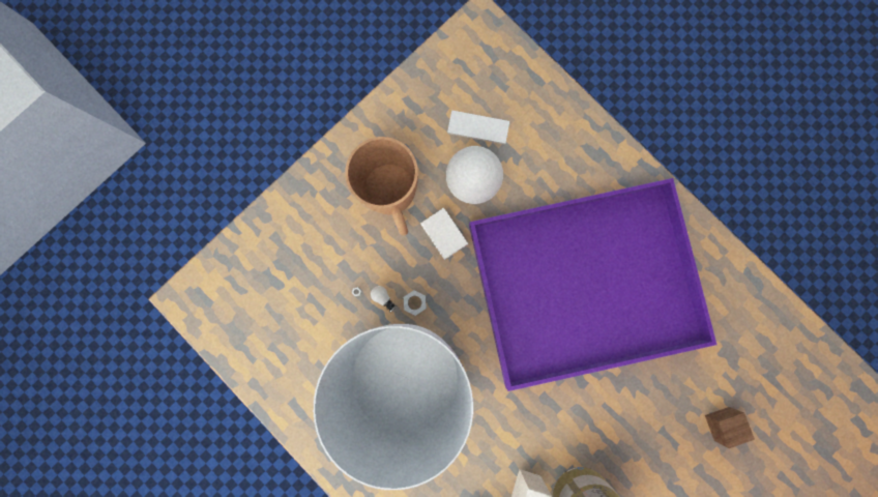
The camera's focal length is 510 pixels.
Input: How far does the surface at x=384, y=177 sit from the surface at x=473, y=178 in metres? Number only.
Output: 0.122
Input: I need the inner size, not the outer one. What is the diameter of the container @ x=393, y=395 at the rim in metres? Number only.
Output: 0.138
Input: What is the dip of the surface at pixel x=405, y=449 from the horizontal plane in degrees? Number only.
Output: 86
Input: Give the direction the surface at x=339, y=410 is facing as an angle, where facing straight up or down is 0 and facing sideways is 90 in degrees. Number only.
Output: 87
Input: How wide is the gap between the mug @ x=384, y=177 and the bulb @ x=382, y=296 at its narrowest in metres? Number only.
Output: 0.067
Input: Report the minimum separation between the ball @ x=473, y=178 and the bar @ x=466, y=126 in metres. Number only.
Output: 0.027
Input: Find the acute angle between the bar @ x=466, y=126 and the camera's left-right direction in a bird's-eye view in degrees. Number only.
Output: 11
